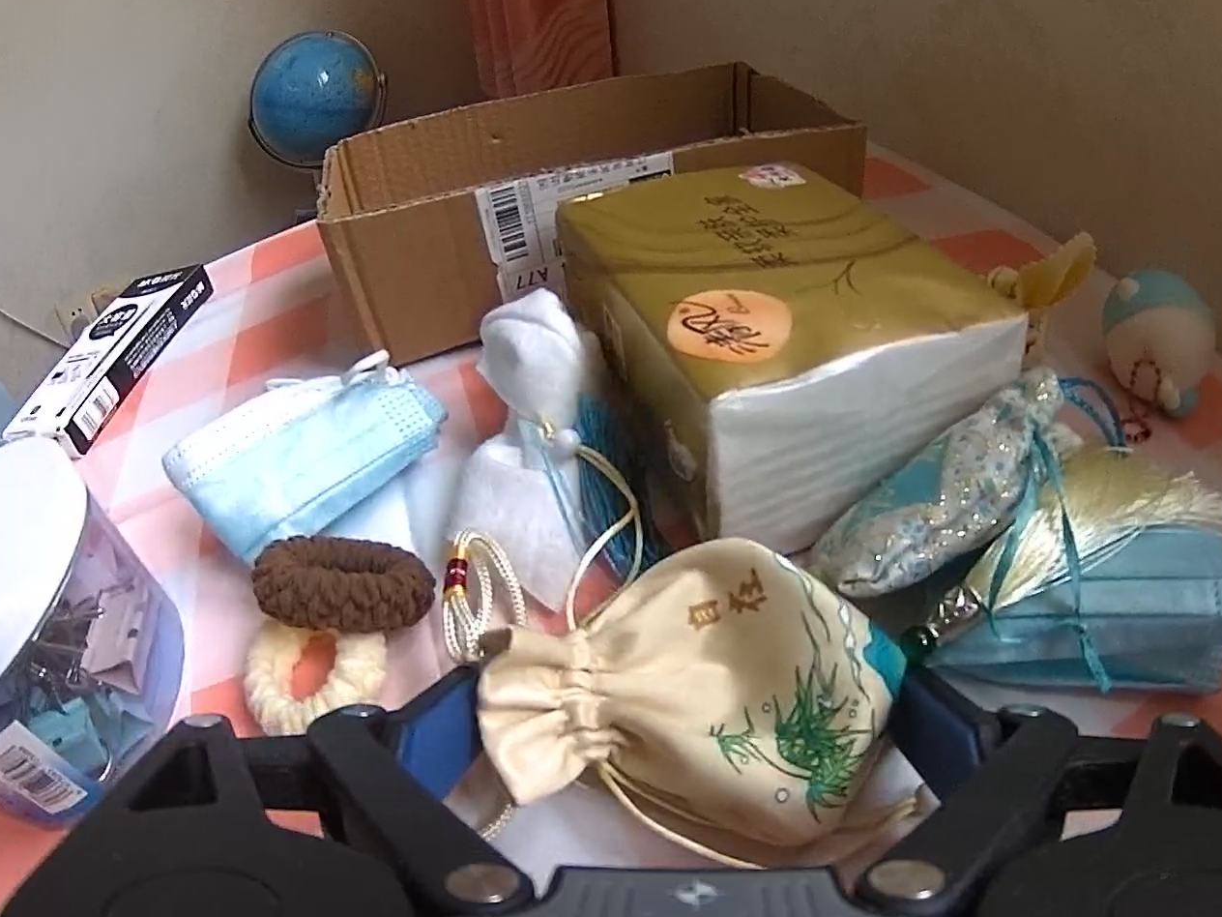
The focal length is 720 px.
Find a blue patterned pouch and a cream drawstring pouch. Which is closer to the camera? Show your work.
Blue patterned pouch: pixel (945, 480), depth ≈ 15.1 cm
Cream drawstring pouch: pixel (703, 702), depth ≈ 13.0 cm
Comparison: 13.0 < 15.1
Answer: cream drawstring pouch
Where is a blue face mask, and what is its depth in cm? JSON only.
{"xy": [307, 454], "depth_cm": 19.0}
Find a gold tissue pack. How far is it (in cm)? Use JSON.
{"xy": [781, 333], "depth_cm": 16.3}
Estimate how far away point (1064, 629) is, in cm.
13.9
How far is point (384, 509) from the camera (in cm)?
21.1
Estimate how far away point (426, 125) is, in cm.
31.6
